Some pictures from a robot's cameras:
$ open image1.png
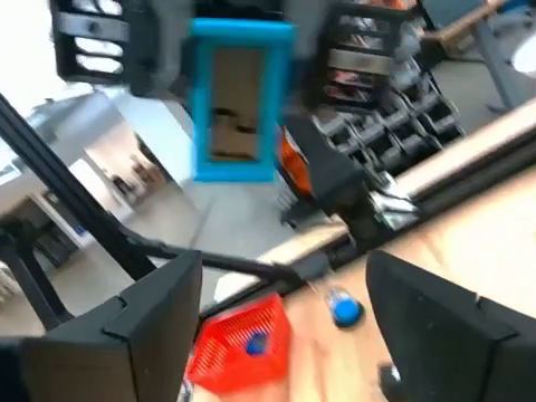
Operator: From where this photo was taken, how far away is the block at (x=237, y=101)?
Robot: 0.15 m
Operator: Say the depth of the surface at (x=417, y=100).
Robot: 2.16 m
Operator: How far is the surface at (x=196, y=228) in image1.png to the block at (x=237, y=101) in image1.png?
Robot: 4.04 m
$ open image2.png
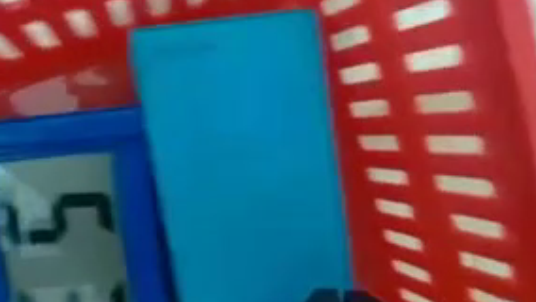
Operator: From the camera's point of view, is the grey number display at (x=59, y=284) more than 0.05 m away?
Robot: Yep
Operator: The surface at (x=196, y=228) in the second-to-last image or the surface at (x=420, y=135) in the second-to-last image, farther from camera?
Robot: The surface at (x=196, y=228) in the second-to-last image
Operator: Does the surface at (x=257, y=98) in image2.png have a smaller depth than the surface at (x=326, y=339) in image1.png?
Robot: Yep
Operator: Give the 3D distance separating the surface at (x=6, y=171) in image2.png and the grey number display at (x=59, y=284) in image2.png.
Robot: 0.02 m
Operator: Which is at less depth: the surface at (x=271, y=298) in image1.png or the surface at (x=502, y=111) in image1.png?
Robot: The surface at (x=271, y=298) in image1.png
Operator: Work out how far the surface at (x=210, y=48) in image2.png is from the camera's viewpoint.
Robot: 0.10 m
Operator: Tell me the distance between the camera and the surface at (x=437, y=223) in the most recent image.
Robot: 0.11 m
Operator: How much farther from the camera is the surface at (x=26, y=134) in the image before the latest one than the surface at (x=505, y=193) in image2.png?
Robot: 0.44 m
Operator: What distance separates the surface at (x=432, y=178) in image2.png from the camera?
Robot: 0.10 m
